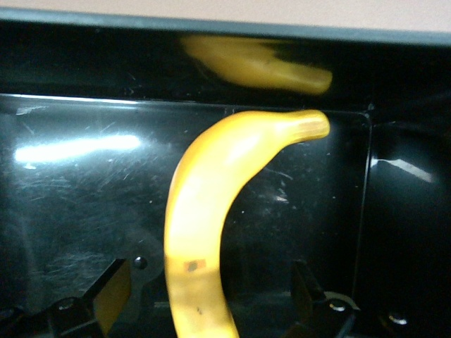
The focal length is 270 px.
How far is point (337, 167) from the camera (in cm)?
18.0
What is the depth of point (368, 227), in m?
0.18
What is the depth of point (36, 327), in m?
0.10
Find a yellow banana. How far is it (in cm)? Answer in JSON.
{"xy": [244, 63], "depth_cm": 10.5}
